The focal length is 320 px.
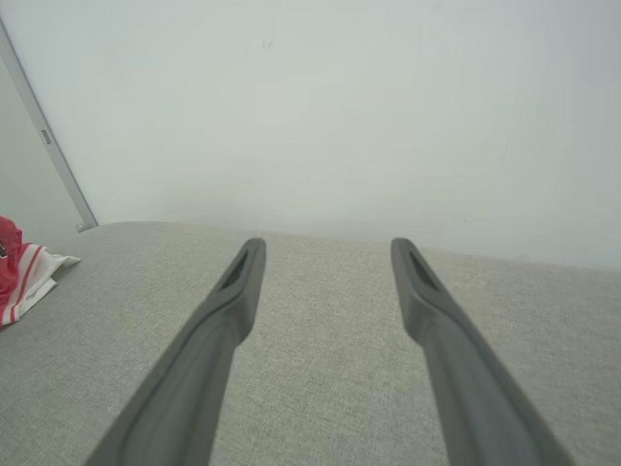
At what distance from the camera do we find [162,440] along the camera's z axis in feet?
0.18

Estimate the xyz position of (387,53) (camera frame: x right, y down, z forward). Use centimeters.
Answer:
(10.7, -25.0, 42.8)

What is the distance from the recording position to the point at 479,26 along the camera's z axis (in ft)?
1.21

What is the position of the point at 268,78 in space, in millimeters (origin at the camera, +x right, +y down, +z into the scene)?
(-69, -255, 518)

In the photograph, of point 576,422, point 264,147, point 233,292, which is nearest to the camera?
point 233,292

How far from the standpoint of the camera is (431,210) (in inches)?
20.01

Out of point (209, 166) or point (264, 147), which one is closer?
point (264, 147)

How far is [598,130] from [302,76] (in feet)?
1.35

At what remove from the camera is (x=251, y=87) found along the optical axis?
539 mm

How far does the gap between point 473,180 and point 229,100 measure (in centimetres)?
43.6

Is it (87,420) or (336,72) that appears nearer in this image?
(87,420)

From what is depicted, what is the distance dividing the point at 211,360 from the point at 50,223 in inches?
41.36

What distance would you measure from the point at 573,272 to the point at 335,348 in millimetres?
269

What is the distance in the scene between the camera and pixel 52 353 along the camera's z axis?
297mm

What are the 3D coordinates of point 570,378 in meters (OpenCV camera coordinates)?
(0.178, 0.100, 0.203)

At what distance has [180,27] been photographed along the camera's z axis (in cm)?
54.1

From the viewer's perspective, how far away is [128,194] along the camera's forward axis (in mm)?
828

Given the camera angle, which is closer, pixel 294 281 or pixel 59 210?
pixel 294 281

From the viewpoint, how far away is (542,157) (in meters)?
0.41

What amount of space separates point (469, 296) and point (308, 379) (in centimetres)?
17.0

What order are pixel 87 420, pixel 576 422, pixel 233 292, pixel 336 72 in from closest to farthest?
pixel 233 292, pixel 576 422, pixel 87 420, pixel 336 72

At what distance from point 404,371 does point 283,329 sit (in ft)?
0.35

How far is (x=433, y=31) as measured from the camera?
39.3 cm
